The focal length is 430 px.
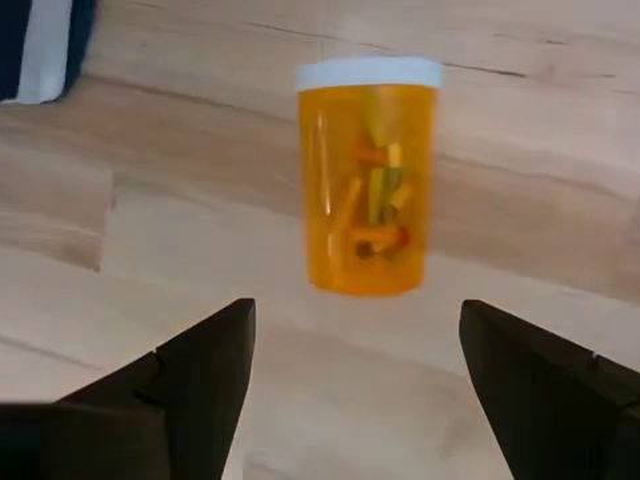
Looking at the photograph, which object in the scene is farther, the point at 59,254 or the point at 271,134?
the point at 59,254

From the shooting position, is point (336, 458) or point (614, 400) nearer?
point (614, 400)

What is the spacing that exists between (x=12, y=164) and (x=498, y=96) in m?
0.197

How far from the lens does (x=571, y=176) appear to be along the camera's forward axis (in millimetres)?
148

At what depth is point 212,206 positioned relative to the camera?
17.2 cm

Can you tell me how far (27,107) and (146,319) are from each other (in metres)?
0.101

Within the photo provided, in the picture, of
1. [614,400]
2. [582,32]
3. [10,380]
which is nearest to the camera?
[614,400]

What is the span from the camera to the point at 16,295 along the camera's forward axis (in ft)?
0.635

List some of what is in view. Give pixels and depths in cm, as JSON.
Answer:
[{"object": "orange pill bottle", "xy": [367, 187], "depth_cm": 14.1}]

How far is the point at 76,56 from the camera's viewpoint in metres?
0.164

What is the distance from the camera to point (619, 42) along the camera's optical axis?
139 mm

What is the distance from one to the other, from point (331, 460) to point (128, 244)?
125 millimetres

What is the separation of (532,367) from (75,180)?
0.181 meters

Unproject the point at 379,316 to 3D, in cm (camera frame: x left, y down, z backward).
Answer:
(-2.3, 3.0, -16.8)

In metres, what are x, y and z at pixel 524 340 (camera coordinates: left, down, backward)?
(-0.038, 0.019, -0.080)

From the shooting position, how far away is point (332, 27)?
0.503 ft

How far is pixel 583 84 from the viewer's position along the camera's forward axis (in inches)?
5.63

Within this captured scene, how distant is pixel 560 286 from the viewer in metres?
0.154
